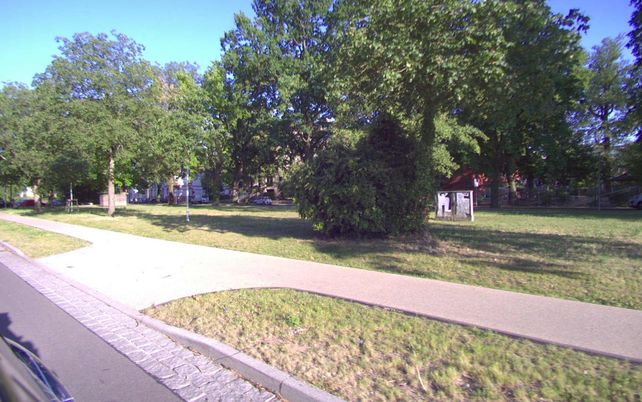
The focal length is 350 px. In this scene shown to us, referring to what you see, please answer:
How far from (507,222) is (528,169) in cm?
3813

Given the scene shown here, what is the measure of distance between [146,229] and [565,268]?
47.2ft

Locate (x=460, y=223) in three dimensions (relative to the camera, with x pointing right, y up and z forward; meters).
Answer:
(5.52, -0.85, 13.78)

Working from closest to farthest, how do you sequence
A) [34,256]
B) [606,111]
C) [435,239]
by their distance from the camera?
1. [435,239]
2. [34,256]
3. [606,111]

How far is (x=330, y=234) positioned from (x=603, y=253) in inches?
239

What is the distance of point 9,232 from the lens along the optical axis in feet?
52.6

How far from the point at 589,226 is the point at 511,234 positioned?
14.3 feet

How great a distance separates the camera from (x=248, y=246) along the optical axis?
31.3 feet

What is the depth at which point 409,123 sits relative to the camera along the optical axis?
10.6 m

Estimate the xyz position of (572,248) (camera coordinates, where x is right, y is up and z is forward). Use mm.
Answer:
(5436, -990, 7613)

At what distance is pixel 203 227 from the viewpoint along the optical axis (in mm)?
13791

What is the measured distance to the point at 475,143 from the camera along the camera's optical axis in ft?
59.3

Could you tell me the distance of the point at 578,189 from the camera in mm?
56537

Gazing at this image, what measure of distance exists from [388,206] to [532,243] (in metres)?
3.54

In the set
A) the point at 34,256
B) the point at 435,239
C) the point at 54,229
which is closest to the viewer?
the point at 435,239

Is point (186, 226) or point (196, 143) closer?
point (186, 226)

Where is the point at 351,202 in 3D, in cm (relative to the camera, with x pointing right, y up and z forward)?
(79, -3, 886)

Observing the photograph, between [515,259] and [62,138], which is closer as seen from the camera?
[515,259]

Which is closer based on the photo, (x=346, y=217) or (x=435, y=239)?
(x=435, y=239)

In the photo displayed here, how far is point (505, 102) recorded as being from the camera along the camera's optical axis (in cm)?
577

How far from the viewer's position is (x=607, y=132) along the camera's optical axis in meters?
55.0

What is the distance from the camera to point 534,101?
6.73 metres

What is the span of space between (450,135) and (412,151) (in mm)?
8622
